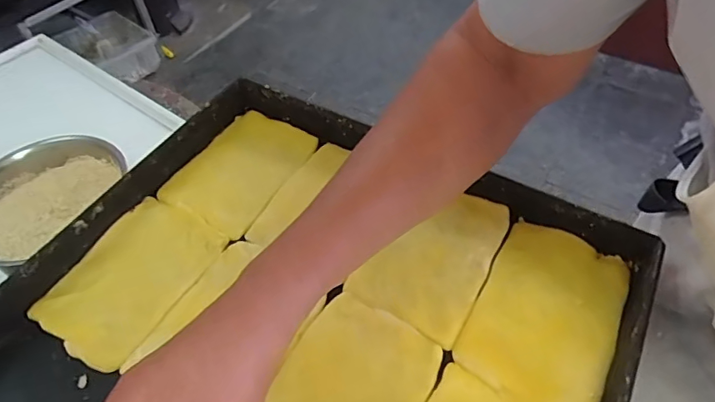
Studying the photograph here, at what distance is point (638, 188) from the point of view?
5.250ft

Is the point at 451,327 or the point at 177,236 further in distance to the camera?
the point at 177,236

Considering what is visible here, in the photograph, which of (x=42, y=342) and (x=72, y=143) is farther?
(x=72, y=143)

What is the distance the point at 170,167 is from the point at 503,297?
0.31 meters

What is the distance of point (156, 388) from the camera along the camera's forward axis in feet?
0.81

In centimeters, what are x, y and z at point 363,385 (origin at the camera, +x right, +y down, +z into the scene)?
(0.4, 12.6, 34.2)

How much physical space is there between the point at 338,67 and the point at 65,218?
158.7cm

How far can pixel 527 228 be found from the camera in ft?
1.42

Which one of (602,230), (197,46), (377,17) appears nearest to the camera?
(602,230)

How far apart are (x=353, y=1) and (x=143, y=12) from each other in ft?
2.95

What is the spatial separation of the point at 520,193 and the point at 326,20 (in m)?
1.85

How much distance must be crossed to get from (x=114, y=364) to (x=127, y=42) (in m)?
1.61

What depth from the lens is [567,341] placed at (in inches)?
14.51

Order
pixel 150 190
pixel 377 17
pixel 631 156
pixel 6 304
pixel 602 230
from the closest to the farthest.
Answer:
pixel 6 304
pixel 602 230
pixel 150 190
pixel 631 156
pixel 377 17

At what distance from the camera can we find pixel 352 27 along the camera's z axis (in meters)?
2.09

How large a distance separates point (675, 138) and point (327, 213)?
1.79m

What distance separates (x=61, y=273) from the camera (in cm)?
39.3

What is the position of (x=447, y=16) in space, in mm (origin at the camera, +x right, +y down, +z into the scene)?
(381, -784, 2131)

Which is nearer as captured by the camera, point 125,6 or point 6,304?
point 6,304

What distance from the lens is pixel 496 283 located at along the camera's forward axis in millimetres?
394

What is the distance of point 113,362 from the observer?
35.6 cm

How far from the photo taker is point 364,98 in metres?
1.89

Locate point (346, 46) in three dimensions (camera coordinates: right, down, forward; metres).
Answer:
(-0.045, -0.623, 2.021)
